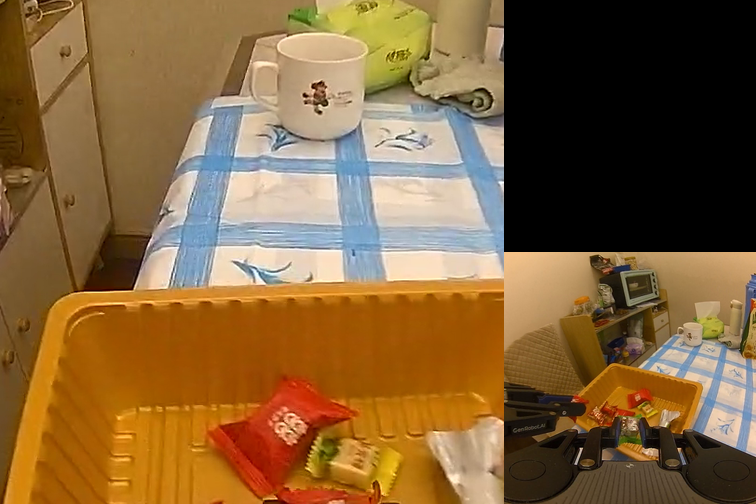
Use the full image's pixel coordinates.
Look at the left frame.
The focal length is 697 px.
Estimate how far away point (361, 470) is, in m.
0.35
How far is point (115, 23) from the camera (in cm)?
128.7
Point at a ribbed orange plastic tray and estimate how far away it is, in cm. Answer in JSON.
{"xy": [55, 412], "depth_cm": 31.0}
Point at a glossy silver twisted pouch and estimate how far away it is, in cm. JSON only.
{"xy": [482, 495], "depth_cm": 33.2}
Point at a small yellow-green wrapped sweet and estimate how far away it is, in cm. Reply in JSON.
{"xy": [357, 464], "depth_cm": 35.5}
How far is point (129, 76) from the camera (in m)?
1.38
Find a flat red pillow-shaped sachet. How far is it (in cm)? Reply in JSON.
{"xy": [280, 431], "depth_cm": 35.3}
